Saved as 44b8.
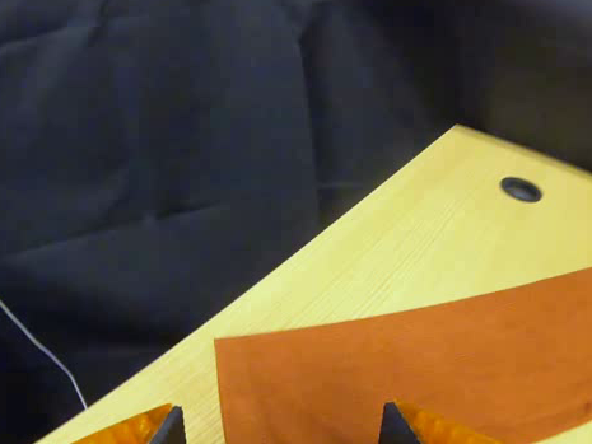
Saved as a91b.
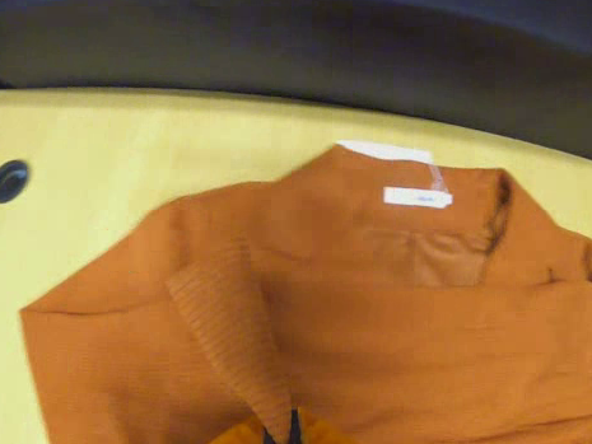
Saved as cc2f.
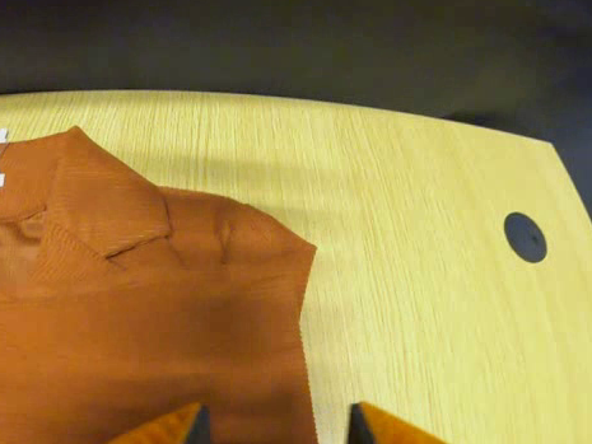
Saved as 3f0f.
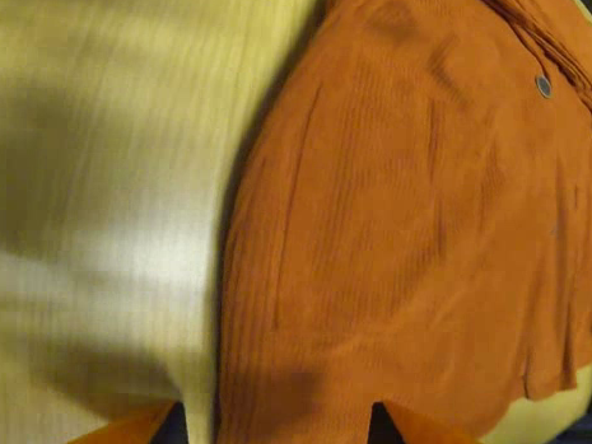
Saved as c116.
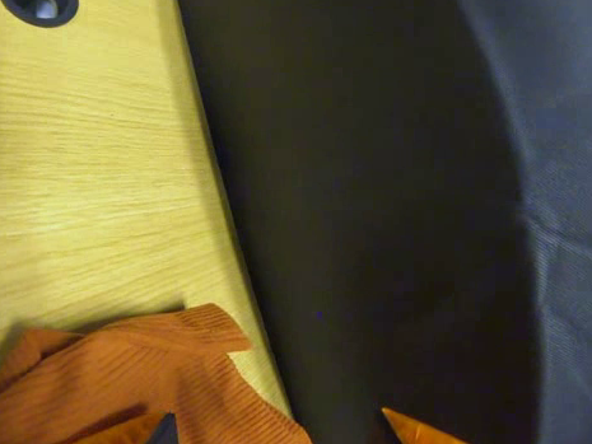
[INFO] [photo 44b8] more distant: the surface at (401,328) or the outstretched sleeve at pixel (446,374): the surface at (401,328)
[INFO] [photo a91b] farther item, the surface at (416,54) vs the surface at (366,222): the surface at (366,222)
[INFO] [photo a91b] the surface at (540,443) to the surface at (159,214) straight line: 34.7 centimeters
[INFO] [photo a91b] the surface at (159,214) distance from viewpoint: 30.9 centimeters
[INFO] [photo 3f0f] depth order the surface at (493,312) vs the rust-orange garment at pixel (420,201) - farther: the surface at (493,312)
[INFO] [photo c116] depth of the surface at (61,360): 12.5 centimeters
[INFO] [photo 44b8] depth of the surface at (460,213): 39.2 centimeters
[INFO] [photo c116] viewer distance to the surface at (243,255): 27.1 centimeters
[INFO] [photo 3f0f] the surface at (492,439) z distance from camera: 28.0 centimeters
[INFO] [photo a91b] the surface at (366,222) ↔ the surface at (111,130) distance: 26.1 centimeters
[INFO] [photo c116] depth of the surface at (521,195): 14.1 centimeters
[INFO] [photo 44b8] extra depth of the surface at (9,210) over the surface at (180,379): 28.0 centimeters
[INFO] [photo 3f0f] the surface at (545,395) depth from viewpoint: 33.6 centimeters
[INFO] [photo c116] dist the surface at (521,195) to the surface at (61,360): 18.9 centimeters
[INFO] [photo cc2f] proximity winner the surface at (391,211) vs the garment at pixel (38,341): the garment at pixel (38,341)
